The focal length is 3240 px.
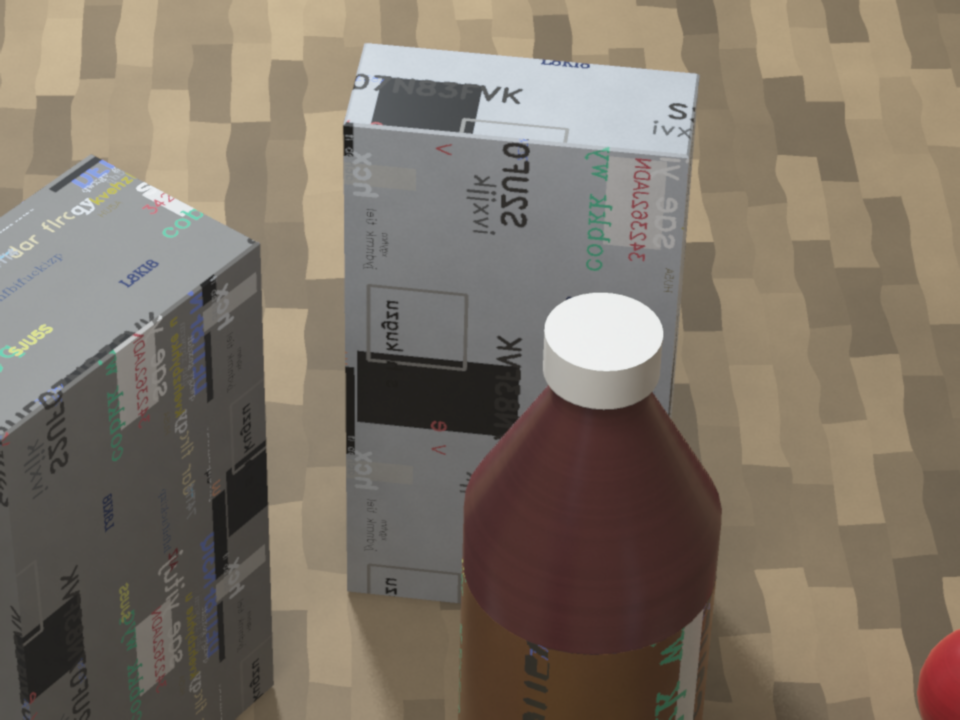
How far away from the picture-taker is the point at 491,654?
0.87m

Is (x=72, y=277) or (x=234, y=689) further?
(x=234, y=689)

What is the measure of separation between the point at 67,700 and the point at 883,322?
0.36 m

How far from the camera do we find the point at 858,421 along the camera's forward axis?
110.0cm

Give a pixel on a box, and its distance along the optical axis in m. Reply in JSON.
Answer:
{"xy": [483, 268], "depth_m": 0.937}

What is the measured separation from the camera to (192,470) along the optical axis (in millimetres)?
907

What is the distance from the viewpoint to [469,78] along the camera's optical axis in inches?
36.44

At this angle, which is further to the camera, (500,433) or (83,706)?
(500,433)

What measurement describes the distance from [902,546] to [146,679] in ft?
0.87

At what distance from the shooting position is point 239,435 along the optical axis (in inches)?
36.23

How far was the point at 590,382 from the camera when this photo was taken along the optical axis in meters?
0.81

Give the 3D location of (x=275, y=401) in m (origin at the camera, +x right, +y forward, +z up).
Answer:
(-0.069, 1.101, -0.014)

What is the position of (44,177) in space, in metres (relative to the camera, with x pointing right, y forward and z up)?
(-0.160, 1.189, 0.067)

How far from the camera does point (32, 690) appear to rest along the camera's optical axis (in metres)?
0.89

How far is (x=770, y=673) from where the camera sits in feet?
3.32

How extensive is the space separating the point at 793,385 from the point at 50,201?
31.8cm

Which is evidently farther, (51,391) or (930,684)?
(930,684)

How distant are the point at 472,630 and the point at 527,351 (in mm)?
114
